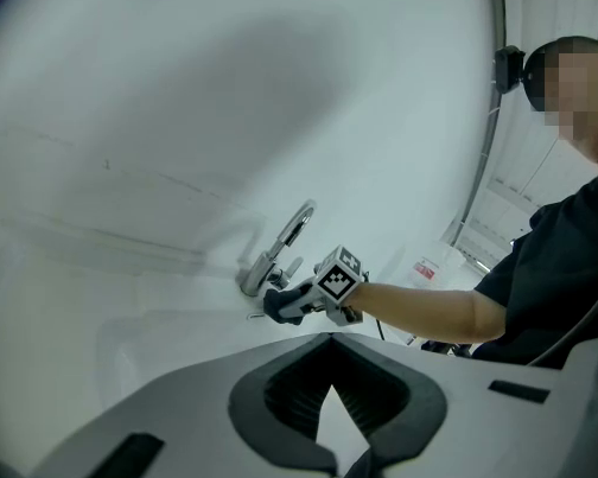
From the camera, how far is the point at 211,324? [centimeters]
About 31.0 centimeters.

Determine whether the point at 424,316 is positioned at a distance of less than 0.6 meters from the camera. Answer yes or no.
Yes

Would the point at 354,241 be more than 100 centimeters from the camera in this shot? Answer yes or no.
No

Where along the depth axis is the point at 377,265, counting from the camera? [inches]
It's 42.3 inches away.

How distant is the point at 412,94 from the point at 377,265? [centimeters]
Roughly 93.4 centimeters.

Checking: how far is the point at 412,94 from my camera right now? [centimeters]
Around 42.9 centimeters.

